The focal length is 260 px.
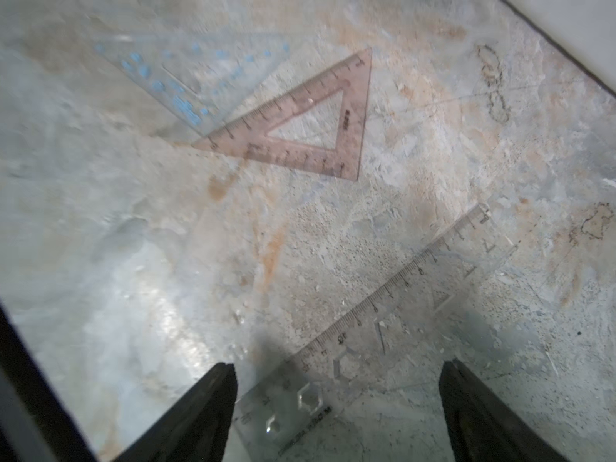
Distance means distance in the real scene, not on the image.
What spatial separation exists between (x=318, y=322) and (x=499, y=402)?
72 millimetres

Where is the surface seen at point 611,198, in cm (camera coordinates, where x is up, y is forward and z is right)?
(1.9, 14.5, 19.3)

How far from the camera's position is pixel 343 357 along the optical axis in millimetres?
119

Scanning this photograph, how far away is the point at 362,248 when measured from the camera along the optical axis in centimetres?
13.0

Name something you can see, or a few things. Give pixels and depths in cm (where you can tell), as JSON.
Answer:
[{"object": "clear straight ruler", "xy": [397, 305]}, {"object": "faint bluish triangle", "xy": [181, 79], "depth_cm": 15.2}]

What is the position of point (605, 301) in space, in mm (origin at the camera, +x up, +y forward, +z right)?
(-38, 132, 170)

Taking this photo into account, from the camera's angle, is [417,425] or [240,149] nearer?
[417,425]

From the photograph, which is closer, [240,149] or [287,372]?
[287,372]

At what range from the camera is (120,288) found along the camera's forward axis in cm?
12.5

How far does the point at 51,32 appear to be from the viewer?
154mm

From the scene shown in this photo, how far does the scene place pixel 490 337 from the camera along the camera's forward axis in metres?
0.124

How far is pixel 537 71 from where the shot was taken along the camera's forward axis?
161 millimetres

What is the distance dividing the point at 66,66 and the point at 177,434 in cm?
17.8

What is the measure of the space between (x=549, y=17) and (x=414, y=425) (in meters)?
0.242

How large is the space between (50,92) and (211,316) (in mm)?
137

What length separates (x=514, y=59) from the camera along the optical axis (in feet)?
0.530

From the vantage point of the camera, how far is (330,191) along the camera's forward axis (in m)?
0.135
